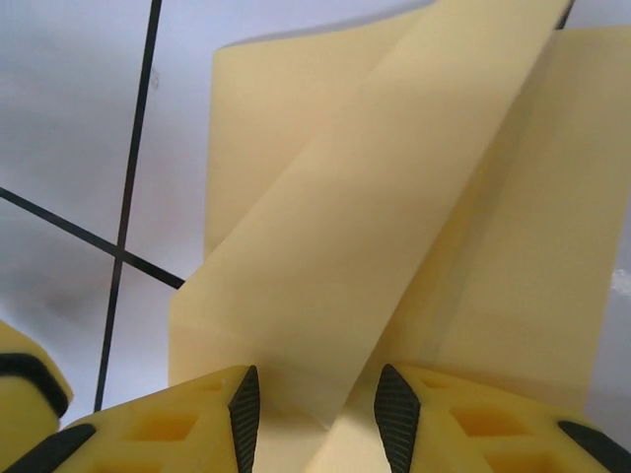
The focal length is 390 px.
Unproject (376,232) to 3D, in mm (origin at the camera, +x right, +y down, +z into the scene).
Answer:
(13, -2, 83)

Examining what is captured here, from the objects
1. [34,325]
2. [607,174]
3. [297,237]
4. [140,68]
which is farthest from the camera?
[34,325]

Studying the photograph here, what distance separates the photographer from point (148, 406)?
7.1 centimetres

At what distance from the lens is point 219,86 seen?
103mm

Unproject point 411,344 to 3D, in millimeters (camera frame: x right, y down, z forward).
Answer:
(21, 23, 86)

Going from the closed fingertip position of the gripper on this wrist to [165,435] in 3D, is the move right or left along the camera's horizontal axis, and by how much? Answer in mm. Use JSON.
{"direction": "left", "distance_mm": 30}

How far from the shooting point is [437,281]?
0.081 m

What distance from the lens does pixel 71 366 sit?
0.482 ft

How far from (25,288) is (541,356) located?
0.179 m

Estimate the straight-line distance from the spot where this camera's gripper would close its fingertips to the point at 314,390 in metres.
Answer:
0.003

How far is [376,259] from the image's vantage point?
0.083m

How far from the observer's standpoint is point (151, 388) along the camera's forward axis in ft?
0.421

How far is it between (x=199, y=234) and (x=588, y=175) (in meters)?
0.093

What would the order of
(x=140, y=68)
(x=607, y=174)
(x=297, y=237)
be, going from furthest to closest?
1. (x=140, y=68)
2. (x=297, y=237)
3. (x=607, y=174)

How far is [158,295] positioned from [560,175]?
0.111 m

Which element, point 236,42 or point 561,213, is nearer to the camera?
point 561,213

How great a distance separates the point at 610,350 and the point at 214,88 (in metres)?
0.107

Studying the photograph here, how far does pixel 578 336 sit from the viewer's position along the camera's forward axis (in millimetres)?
74

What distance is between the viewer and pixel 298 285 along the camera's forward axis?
0.091m

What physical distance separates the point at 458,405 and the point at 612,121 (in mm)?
57

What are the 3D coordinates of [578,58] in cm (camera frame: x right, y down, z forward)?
(4.6, -3.2, 6.8)

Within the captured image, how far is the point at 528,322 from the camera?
0.076 metres

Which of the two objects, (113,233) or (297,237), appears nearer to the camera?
(297,237)

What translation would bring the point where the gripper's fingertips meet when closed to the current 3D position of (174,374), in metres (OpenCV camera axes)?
(-0.044, 0.006, 0.022)

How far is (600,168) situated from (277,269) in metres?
0.068

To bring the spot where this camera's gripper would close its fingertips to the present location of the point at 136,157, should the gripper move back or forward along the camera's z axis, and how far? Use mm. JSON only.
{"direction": "forward", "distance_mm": 26}
